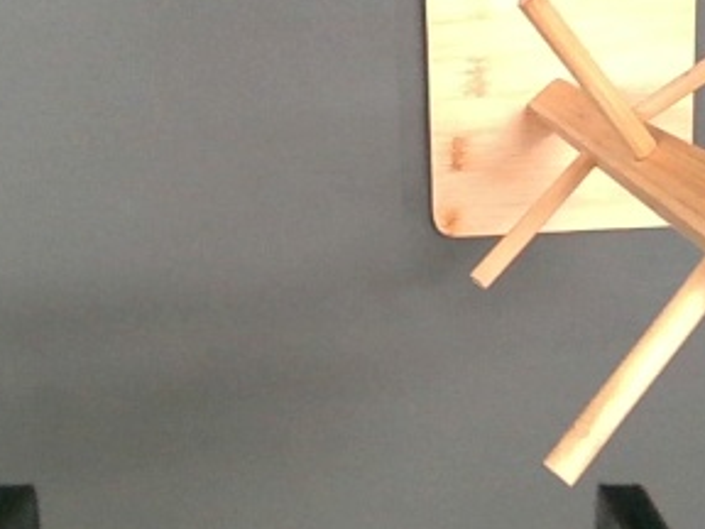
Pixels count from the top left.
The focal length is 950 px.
Input: What distance separates point (287, 417) from point (216, 503)? I need it in mm.
Output: 79
Input: Find the distance between point (287, 417) and the camera. I need it in mm.
Output: 634
Input: Point (397, 175) to point (228, 118), how far? I need it in mm.
Output: 110
